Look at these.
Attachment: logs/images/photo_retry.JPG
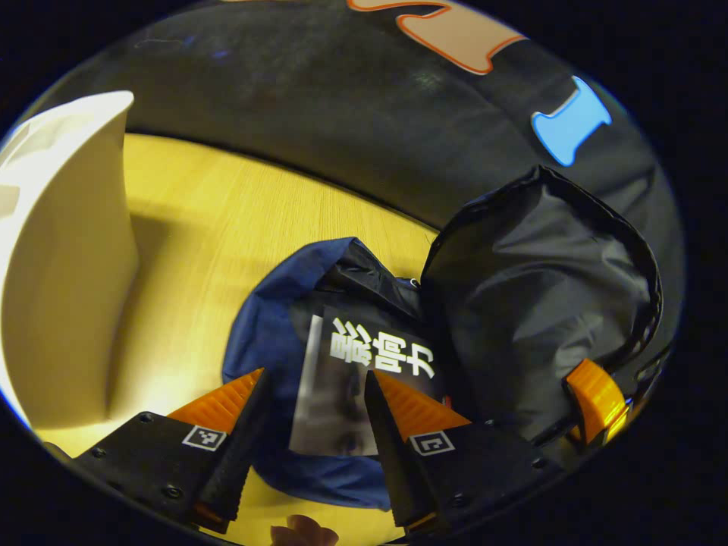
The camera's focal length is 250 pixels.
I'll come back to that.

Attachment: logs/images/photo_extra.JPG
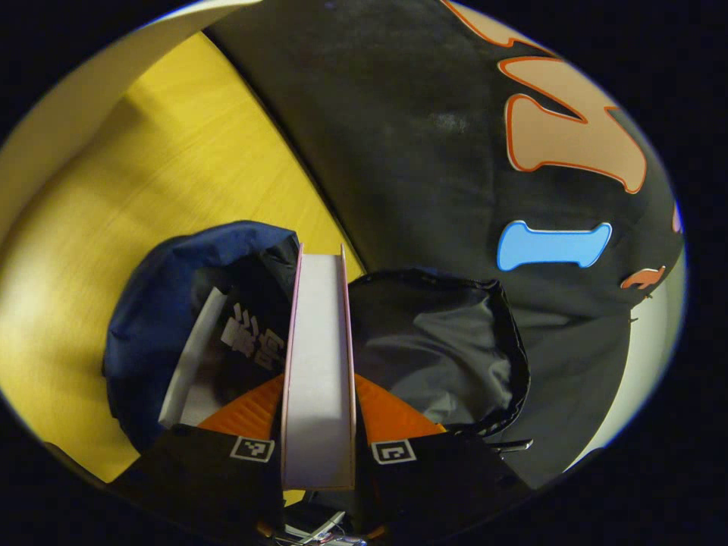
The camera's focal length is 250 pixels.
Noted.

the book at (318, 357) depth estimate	4.6 inches
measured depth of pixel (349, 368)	4.5 inches
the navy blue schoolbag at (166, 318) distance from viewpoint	5.4 inches
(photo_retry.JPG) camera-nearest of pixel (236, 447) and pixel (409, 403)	pixel (236, 447)
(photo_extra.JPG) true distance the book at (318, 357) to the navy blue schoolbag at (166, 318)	5.1 inches
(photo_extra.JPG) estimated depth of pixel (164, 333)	5.2 inches
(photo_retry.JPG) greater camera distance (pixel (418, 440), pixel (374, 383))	pixel (374, 383)
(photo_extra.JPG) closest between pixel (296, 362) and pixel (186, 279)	pixel (296, 362)
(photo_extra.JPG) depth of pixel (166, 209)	6.2 inches
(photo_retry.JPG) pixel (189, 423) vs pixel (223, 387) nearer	pixel (189, 423)
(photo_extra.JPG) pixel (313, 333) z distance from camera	5.0 inches
